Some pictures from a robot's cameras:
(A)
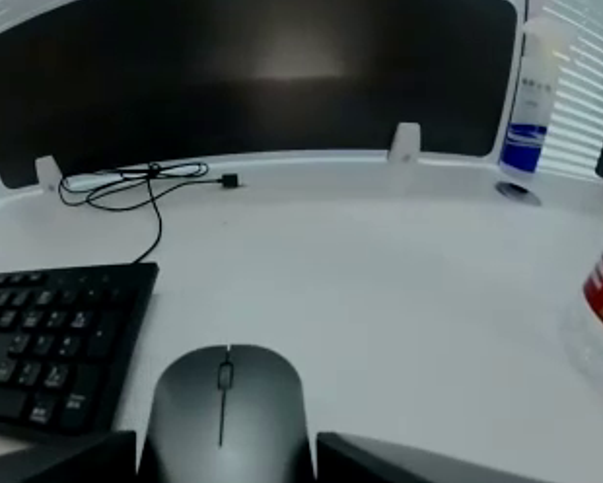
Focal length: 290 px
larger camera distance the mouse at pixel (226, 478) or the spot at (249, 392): spot at (249, 392)
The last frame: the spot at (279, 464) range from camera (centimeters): 7.6
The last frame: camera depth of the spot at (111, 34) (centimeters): 28.5
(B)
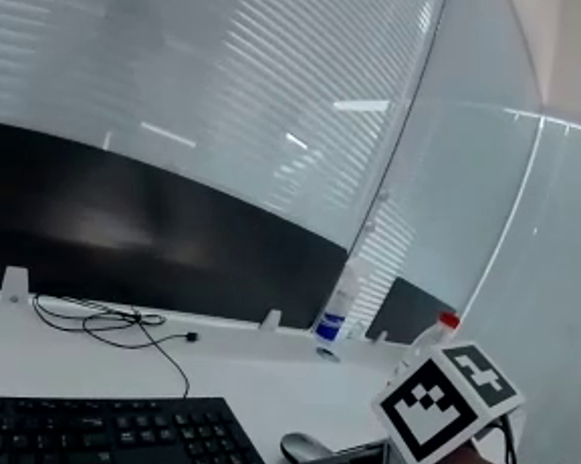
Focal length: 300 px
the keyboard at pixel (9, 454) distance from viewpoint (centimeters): 11.2
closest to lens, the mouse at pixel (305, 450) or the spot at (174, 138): mouse at pixel (305, 450)
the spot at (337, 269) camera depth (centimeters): 79.8
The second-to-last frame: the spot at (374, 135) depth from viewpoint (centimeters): 42.3
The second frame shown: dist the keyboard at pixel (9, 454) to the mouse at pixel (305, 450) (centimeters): 28.4
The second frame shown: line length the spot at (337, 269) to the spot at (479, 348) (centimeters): 57.0
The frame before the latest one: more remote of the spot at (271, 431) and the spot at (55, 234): spot at (55, 234)
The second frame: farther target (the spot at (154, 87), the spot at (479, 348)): spot at (154, 87)
